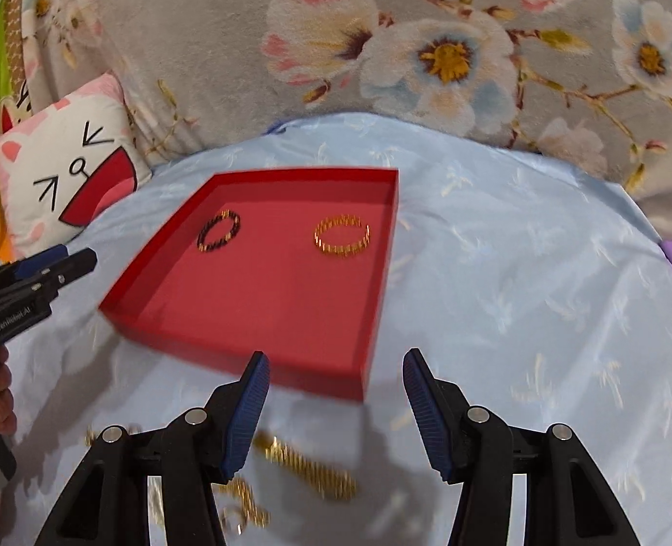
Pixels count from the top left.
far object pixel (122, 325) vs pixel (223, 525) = pixel (122, 325)
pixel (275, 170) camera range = 34.6 cm
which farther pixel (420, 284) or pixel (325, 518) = pixel (420, 284)
